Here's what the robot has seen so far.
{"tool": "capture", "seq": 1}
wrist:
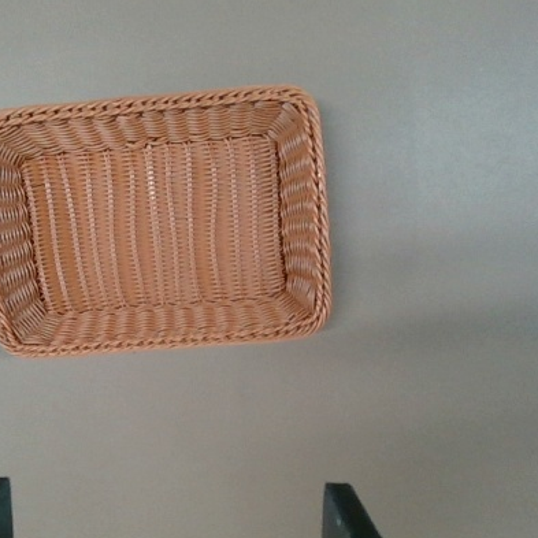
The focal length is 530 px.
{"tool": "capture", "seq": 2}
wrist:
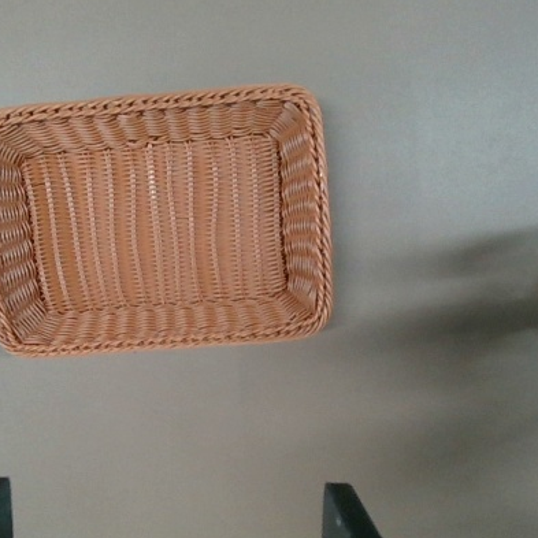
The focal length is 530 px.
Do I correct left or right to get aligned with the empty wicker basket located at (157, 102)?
From what I can see, left.
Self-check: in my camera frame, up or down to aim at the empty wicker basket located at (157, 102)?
Up, in the camera frame.
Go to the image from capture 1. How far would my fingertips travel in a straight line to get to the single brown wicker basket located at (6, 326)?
Roughly 16.7 inches.
